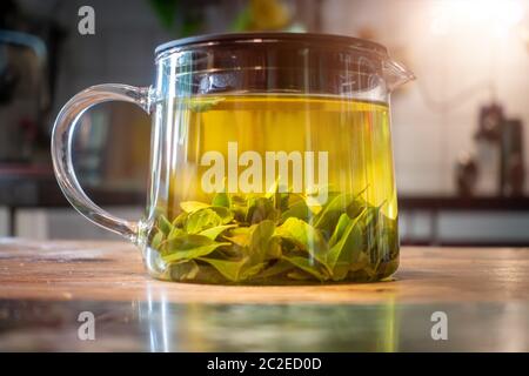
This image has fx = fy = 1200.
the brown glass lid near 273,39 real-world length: 9.4cm
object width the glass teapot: 13.8cm
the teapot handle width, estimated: 4.6cm
